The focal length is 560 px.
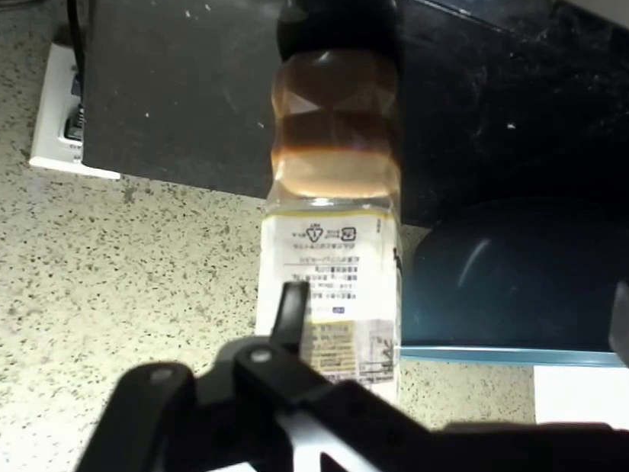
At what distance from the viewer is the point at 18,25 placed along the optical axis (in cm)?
51.4

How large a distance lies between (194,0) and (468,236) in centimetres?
26.7

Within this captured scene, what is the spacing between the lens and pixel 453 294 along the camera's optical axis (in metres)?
0.39

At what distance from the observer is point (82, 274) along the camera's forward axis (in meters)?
0.49

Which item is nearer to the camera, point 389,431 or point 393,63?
point 389,431

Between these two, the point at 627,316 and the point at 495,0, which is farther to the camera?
the point at 495,0

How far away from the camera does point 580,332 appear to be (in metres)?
0.33

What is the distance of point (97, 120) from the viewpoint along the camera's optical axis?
35.7cm

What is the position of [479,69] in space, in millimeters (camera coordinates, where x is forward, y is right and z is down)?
(267, 80, -81)

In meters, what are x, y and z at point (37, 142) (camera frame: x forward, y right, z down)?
(0.493, -0.231, -0.078)

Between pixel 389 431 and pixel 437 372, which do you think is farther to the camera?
pixel 437 372

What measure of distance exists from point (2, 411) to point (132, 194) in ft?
0.66

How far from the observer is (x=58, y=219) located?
49.1 centimetres

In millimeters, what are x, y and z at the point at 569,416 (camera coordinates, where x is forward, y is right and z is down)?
(602, 285, 203)

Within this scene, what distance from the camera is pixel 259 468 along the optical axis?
0.12 m

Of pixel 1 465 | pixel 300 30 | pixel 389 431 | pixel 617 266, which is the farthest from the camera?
pixel 1 465

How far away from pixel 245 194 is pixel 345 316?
0.901ft

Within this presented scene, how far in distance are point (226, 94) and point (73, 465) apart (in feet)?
1.07

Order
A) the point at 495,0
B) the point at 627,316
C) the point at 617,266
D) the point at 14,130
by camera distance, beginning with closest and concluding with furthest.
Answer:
1. the point at 627,316
2. the point at 495,0
3. the point at 617,266
4. the point at 14,130

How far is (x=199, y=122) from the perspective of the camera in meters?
0.35

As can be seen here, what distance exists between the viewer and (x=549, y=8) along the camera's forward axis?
0.23 m

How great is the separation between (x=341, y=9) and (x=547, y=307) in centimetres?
22.7

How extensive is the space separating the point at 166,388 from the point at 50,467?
41.5 centimetres
